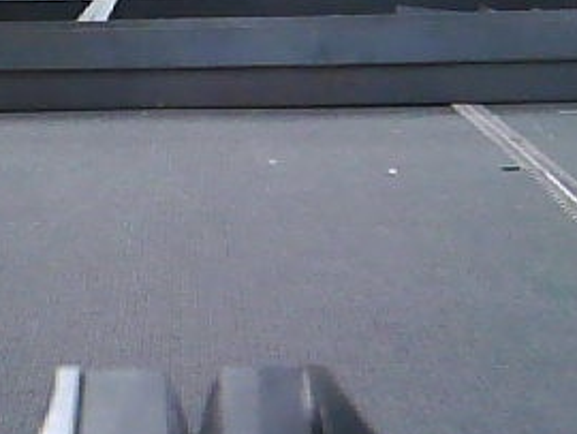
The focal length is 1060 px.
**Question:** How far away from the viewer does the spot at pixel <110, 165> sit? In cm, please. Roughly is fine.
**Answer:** about 79 cm

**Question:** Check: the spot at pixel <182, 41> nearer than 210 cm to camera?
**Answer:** yes

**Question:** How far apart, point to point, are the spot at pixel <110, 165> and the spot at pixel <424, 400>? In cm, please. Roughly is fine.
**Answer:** about 39 cm

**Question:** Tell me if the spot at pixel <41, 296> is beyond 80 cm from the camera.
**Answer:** no

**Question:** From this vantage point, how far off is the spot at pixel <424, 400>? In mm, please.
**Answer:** about 471 mm

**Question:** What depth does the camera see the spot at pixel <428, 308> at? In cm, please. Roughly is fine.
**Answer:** about 56 cm

